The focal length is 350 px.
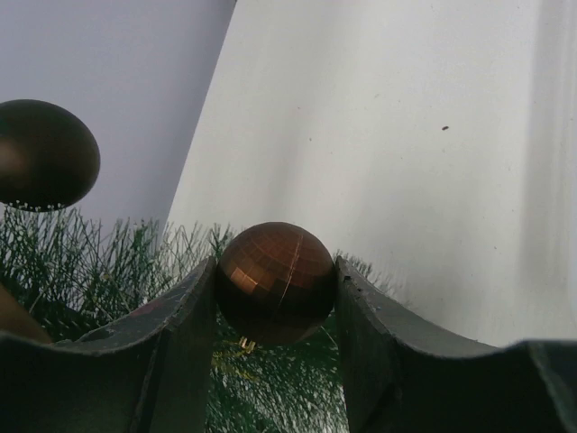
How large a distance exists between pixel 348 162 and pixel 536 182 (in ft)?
0.612

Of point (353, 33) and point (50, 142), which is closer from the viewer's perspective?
point (50, 142)

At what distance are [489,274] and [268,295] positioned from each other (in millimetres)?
240

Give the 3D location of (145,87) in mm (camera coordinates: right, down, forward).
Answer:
(-265, -244, 650)

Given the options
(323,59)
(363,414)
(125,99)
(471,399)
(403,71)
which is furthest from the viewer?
(125,99)

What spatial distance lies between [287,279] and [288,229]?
0.021 meters

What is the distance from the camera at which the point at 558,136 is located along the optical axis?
0.923ft

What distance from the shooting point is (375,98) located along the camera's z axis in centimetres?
40.9

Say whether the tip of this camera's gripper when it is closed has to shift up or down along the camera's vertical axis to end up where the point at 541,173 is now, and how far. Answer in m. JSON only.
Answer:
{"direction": "up", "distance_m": 0.057}

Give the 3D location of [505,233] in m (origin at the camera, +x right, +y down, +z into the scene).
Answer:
(0.178, 0.011, 0.288)

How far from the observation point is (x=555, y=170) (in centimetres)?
27.7

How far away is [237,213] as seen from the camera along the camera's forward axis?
514 millimetres

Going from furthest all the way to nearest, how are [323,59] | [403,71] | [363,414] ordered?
[323,59], [403,71], [363,414]

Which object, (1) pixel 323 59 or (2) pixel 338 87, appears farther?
(1) pixel 323 59

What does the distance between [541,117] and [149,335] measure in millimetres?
344

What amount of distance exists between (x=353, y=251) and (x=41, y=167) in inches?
11.69

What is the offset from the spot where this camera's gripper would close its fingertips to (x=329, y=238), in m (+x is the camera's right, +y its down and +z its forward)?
(0.050, 0.001, 0.250)

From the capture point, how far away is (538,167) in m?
0.284

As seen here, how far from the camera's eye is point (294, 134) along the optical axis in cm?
48.1

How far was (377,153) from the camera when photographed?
0.388 m

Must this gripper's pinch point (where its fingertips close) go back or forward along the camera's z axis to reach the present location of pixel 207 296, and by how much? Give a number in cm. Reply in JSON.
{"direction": "back", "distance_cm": 3.7}

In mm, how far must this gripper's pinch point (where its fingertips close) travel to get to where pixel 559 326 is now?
230

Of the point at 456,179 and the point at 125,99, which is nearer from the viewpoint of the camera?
the point at 456,179

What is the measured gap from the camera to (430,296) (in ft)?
1.025

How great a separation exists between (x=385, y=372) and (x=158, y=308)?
0.058 metres

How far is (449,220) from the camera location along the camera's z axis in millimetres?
319

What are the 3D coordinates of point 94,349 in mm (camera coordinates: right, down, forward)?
(-34, 22, 61)
